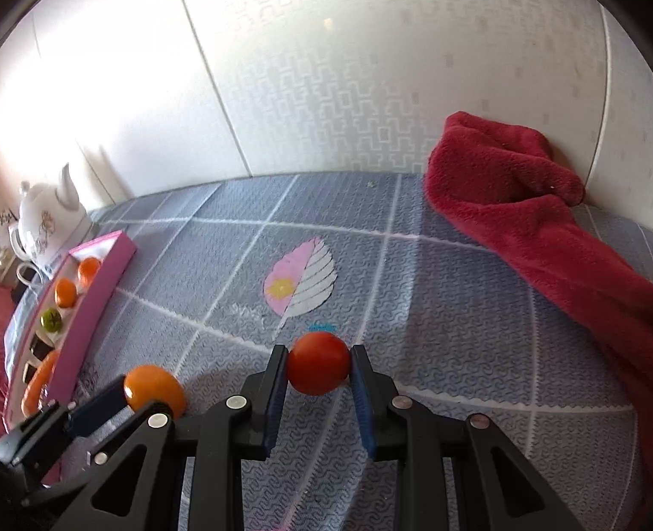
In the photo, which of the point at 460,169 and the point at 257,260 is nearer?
the point at 460,169

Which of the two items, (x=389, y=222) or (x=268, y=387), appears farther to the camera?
(x=389, y=222)

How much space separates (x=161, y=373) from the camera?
11.8 centimetres

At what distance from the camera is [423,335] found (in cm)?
13.1

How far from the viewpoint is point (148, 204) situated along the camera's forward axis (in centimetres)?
33.5

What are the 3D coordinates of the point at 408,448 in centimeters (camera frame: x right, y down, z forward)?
(2.3, 4.9, 5.6)

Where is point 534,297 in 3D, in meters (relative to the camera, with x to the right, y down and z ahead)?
(0.133, 0.018, 0.128)

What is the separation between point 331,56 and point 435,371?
0.245 meters

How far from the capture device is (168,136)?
276 millimetres

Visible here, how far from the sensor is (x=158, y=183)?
35.0 centimetres

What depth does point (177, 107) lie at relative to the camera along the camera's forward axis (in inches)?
9.43

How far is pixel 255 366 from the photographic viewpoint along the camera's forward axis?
137 millimetres

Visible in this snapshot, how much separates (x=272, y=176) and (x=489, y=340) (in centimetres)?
25.8

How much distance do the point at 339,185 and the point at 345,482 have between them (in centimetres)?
23.0

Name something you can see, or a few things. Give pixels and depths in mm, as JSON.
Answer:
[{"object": "red cherry tomato", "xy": [319, 362], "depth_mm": 105}, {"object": "red towel", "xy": [538, 223], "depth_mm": 107}]

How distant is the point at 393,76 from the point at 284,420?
25.7 cm

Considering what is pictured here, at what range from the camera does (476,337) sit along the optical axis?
12.3 centimetres

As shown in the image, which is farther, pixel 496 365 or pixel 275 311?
pixel 275 311
